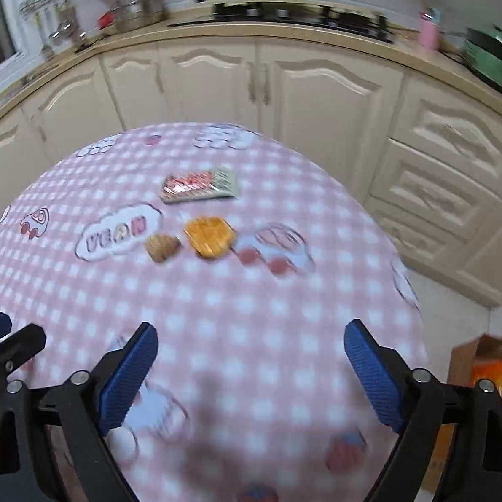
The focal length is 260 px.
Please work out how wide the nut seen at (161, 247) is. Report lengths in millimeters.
29 mm, roughly.
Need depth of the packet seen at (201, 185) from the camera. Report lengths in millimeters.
240 mm from the camera.
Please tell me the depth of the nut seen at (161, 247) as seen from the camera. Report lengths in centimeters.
21.6 cm from the camera.
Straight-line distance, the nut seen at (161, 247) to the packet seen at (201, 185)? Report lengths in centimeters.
About 7.1 cm apart.
